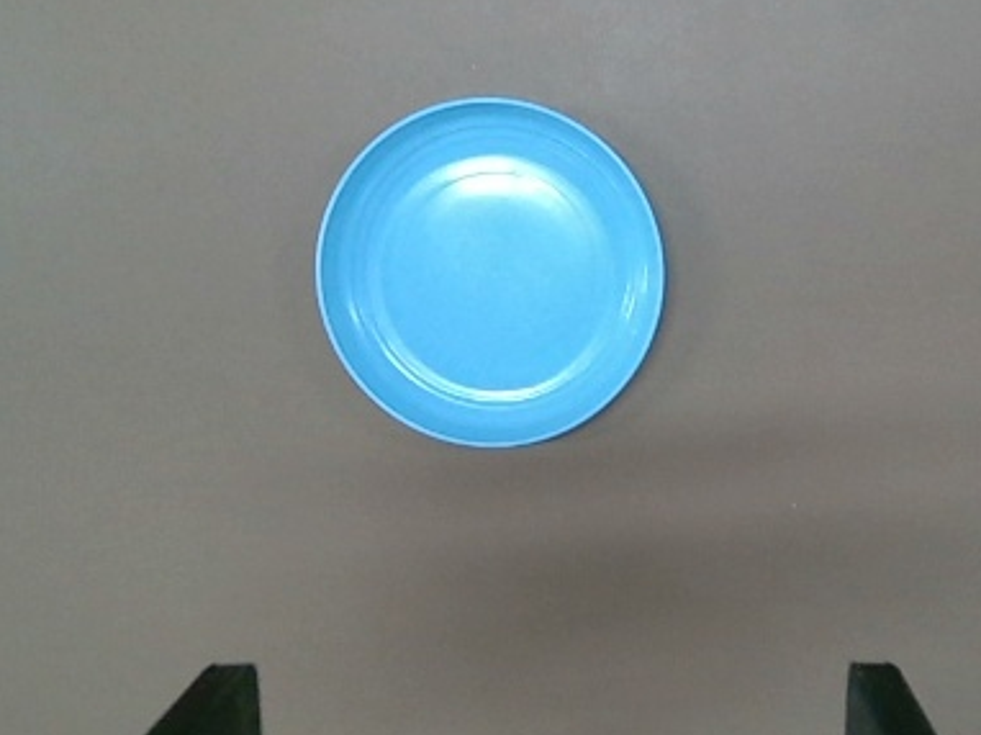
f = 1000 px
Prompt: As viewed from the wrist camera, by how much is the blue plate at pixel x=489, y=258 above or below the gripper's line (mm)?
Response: up by 55

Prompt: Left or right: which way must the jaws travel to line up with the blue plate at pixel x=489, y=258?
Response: left

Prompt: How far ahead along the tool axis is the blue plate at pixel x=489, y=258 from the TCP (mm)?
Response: 421

